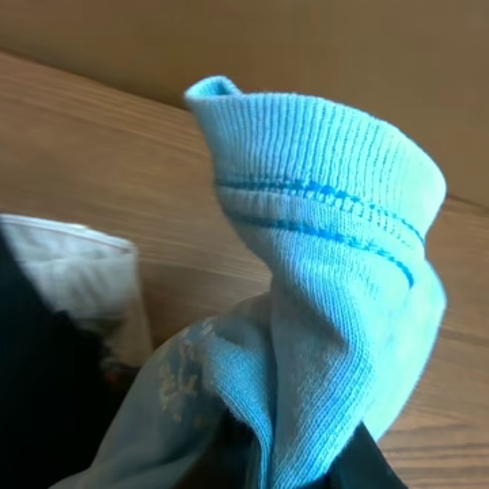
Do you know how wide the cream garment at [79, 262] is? 6.0 centimetres
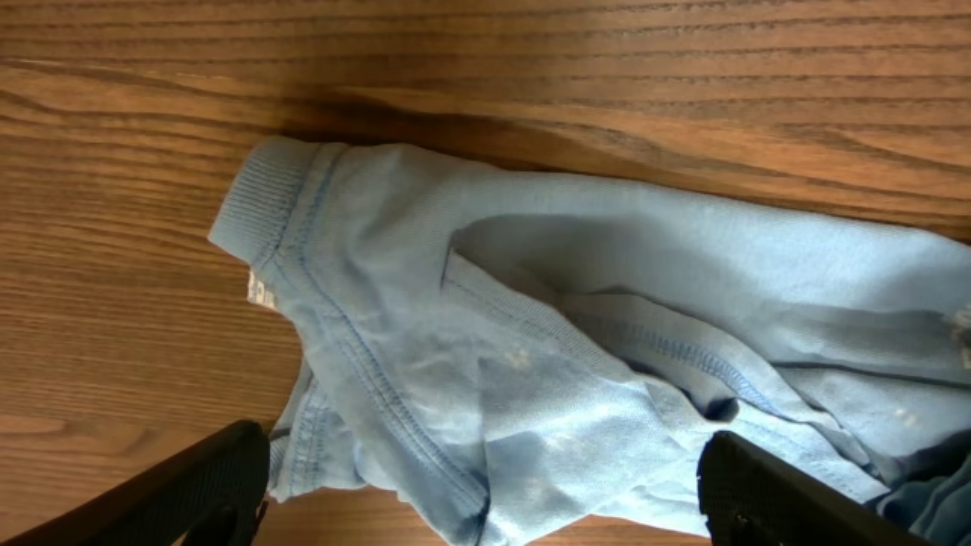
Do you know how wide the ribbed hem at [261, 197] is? 1.8 centimetres
